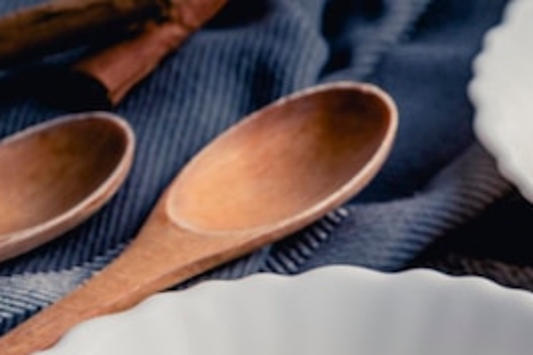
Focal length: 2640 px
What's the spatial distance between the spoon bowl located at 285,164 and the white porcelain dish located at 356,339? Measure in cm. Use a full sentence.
Taking depth into account, the spoon bowl located at 285,164 and the white porcelain dish located at 356,339 are 10.2 cm apart.
